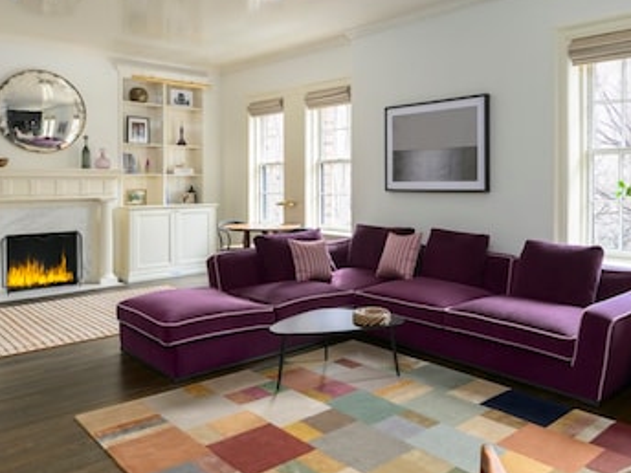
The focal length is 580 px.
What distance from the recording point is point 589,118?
4.16 m

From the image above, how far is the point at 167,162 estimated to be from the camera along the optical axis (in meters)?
7.85

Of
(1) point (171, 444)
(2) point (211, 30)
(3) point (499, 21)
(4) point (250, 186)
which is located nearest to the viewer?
(1) point (171, 444)

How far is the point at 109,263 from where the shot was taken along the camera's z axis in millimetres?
7011

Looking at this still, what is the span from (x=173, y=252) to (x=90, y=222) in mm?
1034

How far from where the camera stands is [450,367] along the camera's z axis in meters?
3.88

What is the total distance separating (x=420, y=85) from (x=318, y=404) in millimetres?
3130

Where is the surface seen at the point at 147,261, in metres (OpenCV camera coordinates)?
(-2.01, 0.28, 7.33)

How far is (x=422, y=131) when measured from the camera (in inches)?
204

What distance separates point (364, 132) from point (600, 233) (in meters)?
2.52

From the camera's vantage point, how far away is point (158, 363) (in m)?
3.88

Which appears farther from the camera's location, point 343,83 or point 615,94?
point 343,83

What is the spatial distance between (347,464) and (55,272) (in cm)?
523

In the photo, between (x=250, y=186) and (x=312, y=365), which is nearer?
(x=312, y=365)

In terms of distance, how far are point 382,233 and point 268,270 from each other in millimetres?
1096

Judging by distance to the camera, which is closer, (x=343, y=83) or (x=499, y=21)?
(x=499, y=21)

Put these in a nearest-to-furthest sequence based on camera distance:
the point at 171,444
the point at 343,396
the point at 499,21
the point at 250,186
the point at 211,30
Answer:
the point at 171,444
the point at 343,396
the point at 499,21
the point at 211,30
the point at 250,186

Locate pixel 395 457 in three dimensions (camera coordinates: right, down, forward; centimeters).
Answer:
(37, 98, 268)

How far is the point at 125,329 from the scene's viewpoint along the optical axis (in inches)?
169

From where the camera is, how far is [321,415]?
10.4ft

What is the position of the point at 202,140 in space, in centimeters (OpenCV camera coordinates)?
(-150, -132, 797)

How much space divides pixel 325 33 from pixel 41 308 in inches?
153

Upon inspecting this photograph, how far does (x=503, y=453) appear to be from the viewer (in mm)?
2661
